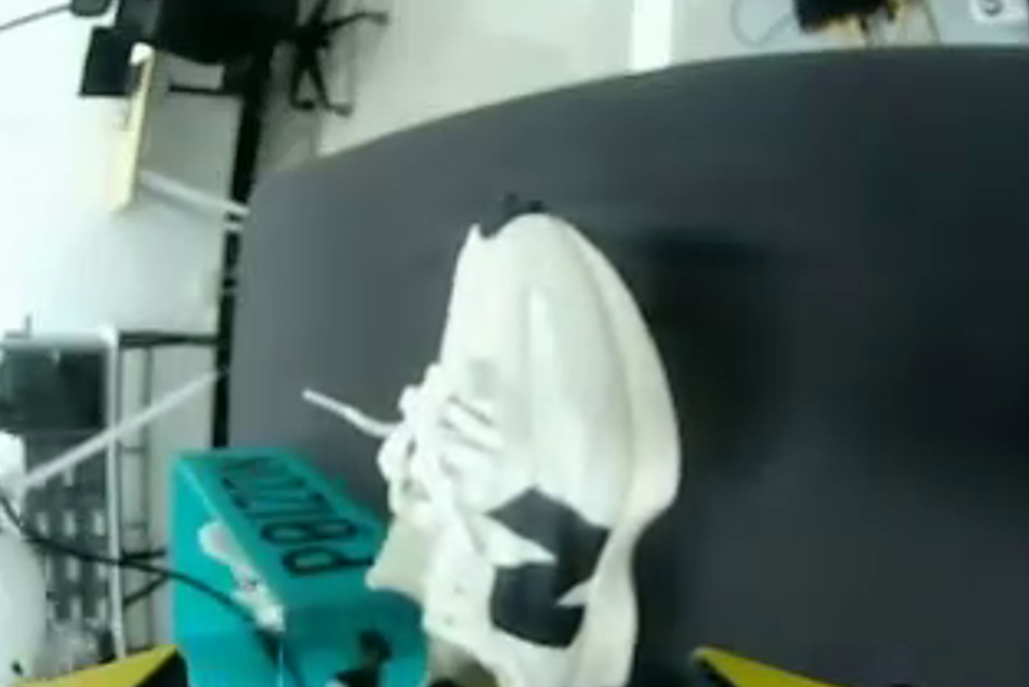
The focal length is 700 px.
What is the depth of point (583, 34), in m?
1.453
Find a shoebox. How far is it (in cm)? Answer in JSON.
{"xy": [277, 613], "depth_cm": 50.9}
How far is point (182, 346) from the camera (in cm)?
317.2
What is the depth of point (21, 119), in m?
2.526
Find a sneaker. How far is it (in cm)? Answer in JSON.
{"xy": [530, 455], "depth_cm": 29.2}
